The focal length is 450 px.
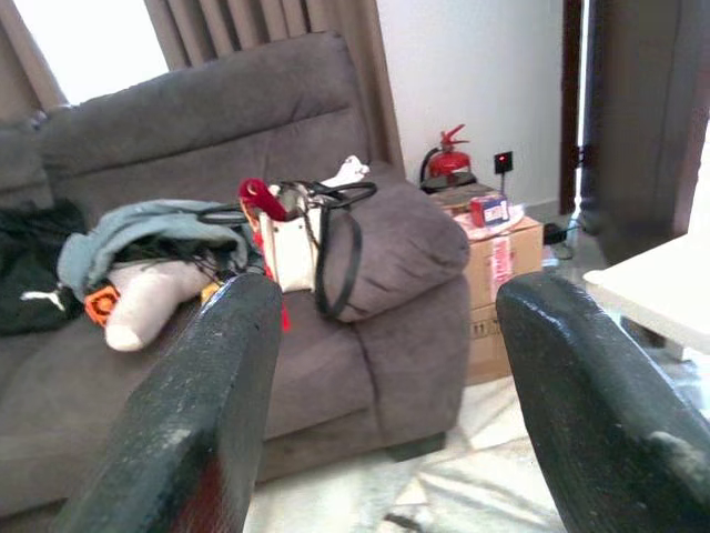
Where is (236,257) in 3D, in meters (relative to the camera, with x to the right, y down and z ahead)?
(-0.260, -0.026, 0.972)

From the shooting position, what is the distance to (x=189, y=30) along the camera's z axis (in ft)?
4.156

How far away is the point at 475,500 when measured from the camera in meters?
0.904

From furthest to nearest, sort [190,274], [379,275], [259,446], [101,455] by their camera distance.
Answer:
[190,274]
[379,275]
[259,446]
[101,455]

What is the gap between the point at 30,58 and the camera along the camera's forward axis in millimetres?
1219

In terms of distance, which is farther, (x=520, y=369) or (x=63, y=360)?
(x=63, y=360)

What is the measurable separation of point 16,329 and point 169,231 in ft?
1.414

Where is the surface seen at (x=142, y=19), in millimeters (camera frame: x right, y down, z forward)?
(-623, -726, 1291)

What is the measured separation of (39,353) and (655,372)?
3.593ft

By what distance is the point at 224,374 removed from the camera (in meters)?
0.064

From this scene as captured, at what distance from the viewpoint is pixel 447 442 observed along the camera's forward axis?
3.394 ft

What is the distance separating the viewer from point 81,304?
102.1cm

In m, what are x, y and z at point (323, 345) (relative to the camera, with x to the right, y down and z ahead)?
(-0.062, 0.140, 0.821)

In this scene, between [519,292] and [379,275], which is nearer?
[519,292]

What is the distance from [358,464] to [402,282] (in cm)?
50.0

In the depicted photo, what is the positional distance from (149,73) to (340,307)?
3.450 feet

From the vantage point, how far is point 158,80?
3.741 ft

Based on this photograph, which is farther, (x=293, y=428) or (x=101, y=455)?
(x=293, y=428)

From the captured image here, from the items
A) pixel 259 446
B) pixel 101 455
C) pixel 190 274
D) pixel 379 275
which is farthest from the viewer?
pixel 190 274

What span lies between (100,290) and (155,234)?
0.156 m

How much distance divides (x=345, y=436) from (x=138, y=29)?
1272mm

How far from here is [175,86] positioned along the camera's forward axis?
1.126 meters

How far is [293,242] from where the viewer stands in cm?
88.6
